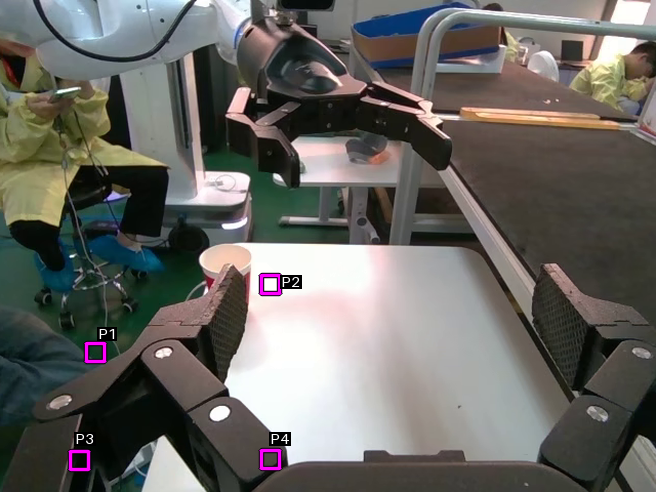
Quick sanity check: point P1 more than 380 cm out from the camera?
no
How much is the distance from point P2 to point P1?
approx. 128.0 cm
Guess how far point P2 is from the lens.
approx. 80.7 cm
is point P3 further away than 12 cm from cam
no
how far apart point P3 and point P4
approx. 3.5 cm
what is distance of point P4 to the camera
approx. 7.2 cm
